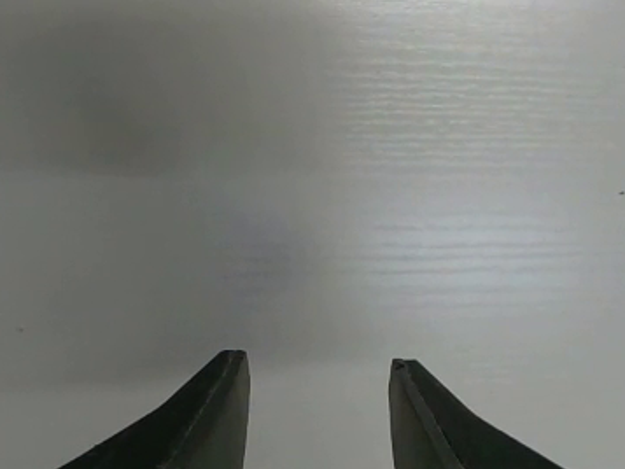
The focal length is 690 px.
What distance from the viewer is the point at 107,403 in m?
0.216

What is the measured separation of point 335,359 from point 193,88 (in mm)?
93

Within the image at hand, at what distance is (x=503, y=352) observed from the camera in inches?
8.65

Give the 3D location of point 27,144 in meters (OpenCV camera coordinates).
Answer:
(-0.074, -0.023, 0.180)

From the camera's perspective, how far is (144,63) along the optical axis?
0.174 metres

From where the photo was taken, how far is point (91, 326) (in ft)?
0.668

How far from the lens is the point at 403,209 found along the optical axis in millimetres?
196

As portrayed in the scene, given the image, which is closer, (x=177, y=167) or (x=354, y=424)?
(x=177, y=167)

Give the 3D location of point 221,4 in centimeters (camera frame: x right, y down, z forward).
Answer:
(-2.2, -5.6, 17.0)

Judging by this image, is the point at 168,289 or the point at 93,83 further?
the point at 168,289

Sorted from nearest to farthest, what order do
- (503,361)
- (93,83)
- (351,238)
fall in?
(93,83), (351,238), (503,361)

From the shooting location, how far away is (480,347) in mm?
218

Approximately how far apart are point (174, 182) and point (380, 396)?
0.096 m

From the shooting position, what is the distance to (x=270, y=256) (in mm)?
199

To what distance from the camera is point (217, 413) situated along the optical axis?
0.103 metres

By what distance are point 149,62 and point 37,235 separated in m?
0.058

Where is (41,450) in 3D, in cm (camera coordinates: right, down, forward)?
(-8.8, 7.0, 22.1)

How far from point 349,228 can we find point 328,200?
0.011 m

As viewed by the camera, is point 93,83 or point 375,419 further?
point 375,419

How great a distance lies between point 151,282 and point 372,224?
66mm

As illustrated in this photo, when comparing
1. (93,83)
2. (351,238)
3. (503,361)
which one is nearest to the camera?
(93,83)

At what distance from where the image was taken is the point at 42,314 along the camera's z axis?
201 millimetres
